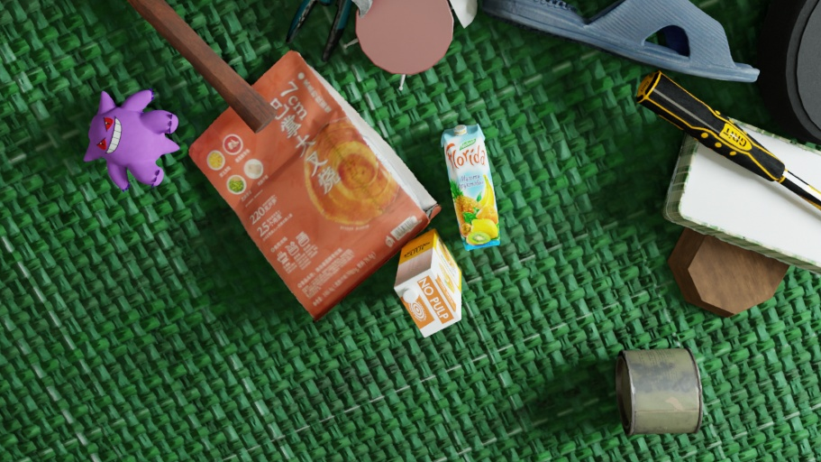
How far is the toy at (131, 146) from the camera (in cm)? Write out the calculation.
Opposite edges: (147, 89), (148, 185)
Physical size: about 9.5 cm
Size in pixels = sqrt((148 - 147)^2 + (185 - 89)^2) = 96 px
Focal length: about 830 px
Distance from the camera = focal length * physical size / size in pixels = 830 * 9.5 / 96 = 82.1 cm
